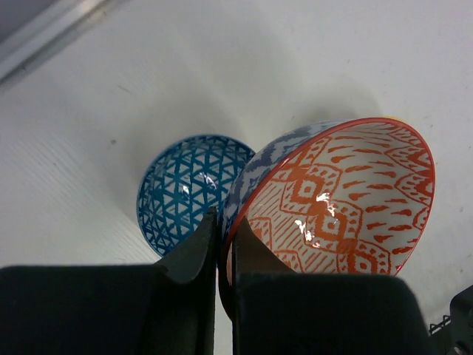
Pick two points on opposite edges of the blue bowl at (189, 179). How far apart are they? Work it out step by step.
True size ≈ 10.5 cm
Edges: (139, 223), (240, 142)
Apparent size = √((240 - 139)² + (223 - 142)²) = 129 px
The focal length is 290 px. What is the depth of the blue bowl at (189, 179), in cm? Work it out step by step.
Distance from the camera = focal length · true size / apparent size = 290 · 10.5 / 129 = 23.6 cm
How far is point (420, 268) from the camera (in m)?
0.428
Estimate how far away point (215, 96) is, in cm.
28.2
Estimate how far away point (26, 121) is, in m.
0.236
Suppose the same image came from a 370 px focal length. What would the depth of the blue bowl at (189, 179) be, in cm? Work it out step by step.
Distance from the camera = focal length · true size / apparent size = 370 · 10.5 / 129 = 30.1 cm
